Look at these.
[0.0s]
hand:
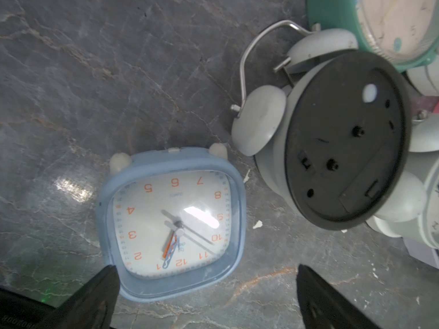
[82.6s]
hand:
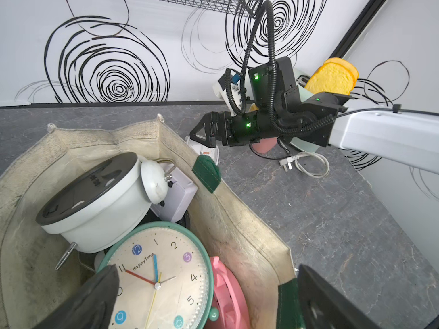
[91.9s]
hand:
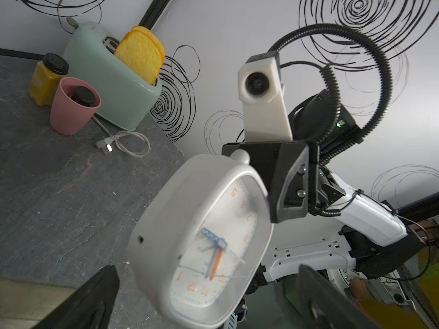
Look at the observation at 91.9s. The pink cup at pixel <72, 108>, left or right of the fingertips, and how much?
left 271 millimeters

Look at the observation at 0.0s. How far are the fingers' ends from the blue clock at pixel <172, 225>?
37 millimeters

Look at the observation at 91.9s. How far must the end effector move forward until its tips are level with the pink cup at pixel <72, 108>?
328 millimeters

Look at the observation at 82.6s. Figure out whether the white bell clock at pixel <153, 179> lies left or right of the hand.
left

